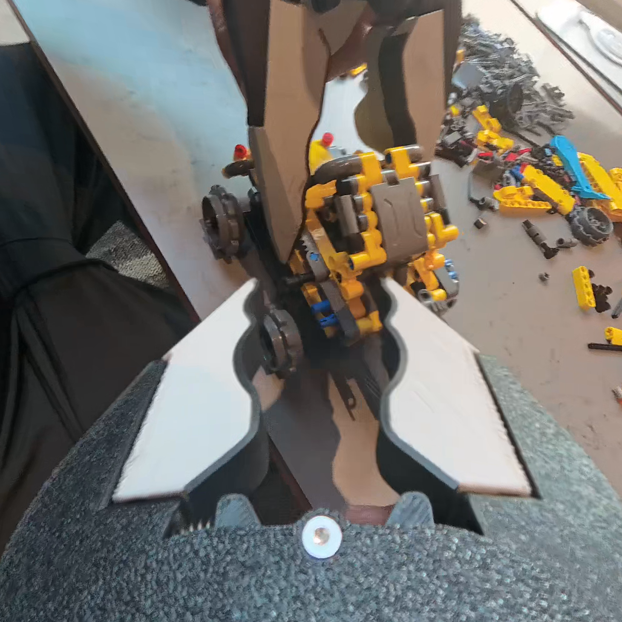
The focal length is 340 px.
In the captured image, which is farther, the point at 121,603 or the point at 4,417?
the point at 4,417

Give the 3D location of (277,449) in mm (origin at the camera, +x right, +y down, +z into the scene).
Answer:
(-18, 75, 184)

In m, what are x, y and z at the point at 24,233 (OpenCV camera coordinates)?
(-0.244, -0.066, 0.306)

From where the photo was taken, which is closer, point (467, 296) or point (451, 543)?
point (451, 543)

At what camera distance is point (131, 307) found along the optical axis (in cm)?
31.9

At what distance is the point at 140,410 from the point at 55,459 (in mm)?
224

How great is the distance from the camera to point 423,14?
0.149 meters

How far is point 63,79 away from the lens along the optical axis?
0.809 ft

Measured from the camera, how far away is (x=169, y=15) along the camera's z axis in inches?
11.74

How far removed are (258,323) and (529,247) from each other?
11.18 inches

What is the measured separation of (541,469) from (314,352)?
0.151 meters

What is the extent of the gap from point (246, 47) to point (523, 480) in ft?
0.505

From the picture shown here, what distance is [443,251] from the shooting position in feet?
0.876

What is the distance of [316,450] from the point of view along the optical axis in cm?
18.7

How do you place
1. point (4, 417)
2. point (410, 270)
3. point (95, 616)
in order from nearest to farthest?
point (95, 616), point (410, 270), point (4, 417)

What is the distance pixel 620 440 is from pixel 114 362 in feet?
1.266

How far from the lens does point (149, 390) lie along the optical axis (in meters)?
0.083

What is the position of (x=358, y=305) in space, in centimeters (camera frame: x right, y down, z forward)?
(2.3, -0.2, 16.2)

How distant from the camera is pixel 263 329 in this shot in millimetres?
174

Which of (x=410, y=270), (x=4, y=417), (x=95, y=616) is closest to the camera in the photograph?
(x=95, y=616)

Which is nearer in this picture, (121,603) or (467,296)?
(121,603)

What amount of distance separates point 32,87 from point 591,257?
1.865 ft

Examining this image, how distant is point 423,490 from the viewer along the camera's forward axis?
6.5cm
